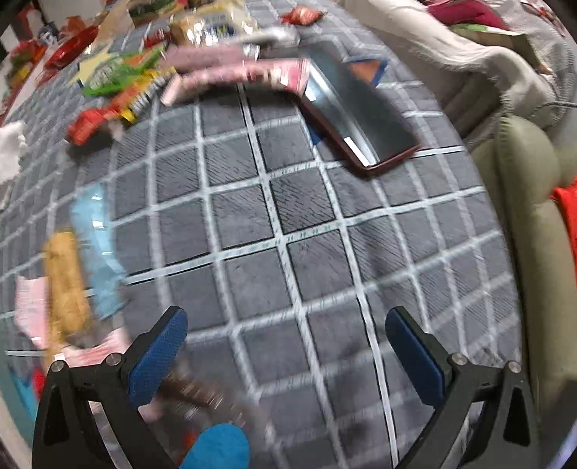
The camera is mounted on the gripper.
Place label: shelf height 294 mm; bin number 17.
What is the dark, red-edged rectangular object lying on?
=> Cloth
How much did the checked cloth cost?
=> Can't tell from a photo.
Hey, which is nearer the camera, the surface at (221,416) or the surface at (407,276)?
=> surface at (221,416)
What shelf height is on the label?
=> The label gives a shelf height of 294 mm.
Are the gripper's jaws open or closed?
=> Open
How far away from the viewer does the blue packet seen at (96,248) sit? In cm, please. Digits only.
=> 10.9
